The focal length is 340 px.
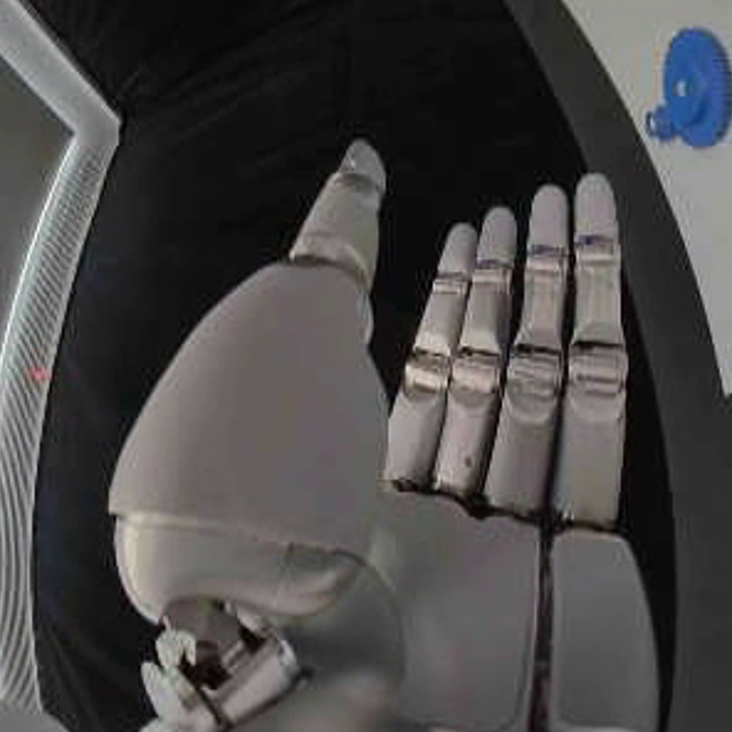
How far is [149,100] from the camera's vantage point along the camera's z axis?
1.257m

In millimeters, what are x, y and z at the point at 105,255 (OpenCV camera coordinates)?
(-1120, -333, 1153)

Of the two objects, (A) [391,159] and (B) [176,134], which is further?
(B) [176,134]

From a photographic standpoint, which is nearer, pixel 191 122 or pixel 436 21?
pixel 436 21

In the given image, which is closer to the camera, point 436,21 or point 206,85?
point 436,21

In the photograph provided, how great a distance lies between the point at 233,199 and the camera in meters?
0.921

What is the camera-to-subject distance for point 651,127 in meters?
0.167

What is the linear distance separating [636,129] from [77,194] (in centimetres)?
198.0

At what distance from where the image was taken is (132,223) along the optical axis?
1.111m

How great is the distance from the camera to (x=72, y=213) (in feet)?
3.883

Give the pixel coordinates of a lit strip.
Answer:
[38,320]

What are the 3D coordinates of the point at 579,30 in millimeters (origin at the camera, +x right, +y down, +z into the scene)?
(242, -283, 249)

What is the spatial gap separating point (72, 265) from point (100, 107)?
0.703 meters

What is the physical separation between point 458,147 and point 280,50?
779 mm

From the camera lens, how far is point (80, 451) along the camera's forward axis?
3.374 ft

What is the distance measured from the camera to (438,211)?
2.319 ft

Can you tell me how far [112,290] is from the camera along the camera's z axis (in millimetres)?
1085

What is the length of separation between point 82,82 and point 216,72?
87.6 cm
